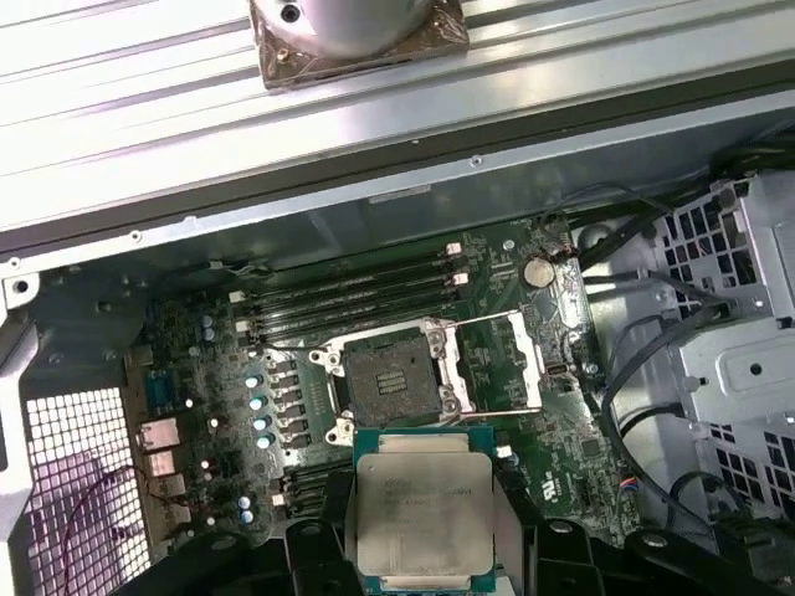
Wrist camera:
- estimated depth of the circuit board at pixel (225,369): 13.3 in
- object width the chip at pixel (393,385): 2.3 in
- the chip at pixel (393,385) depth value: 13.1 in
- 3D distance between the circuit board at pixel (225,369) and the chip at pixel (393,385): 4.6 in
